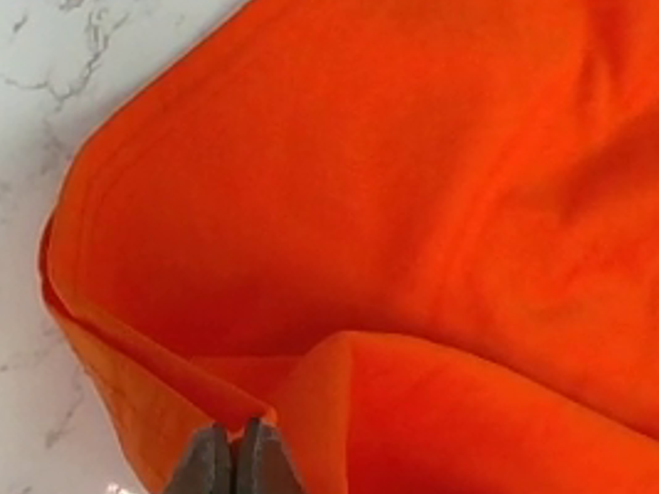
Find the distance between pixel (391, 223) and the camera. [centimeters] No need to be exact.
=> around 37 centimeters
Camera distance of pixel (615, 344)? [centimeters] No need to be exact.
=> around 42 centimeters
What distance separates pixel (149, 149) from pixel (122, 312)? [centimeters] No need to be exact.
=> around 6 centimeters
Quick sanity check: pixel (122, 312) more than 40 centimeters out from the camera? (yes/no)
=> no
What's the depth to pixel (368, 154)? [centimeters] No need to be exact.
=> around 37 centimeters
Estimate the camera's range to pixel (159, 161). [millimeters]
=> around 329 millimeters
